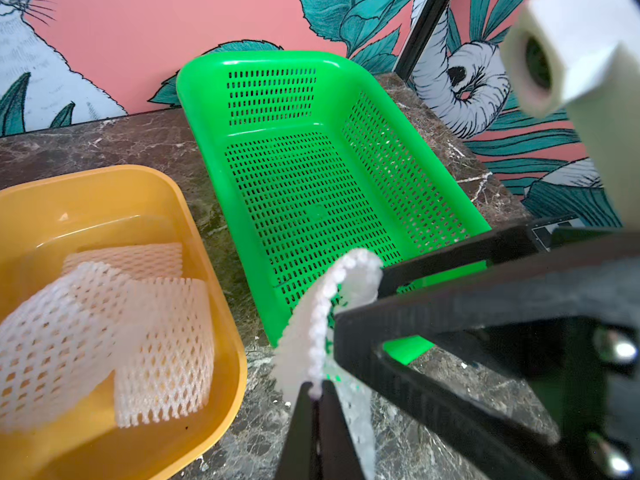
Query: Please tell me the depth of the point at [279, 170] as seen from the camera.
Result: Looks like 16.0 in.
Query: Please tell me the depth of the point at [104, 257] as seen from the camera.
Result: Looks like 10.5 in.
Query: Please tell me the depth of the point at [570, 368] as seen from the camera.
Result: Looks like 2.8 in.
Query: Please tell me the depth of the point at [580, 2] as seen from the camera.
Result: Looks like 3.3 in.
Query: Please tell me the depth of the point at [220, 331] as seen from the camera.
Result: Looks like 9.8 in.
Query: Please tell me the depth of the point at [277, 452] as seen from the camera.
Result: Looks like 10.1 in.
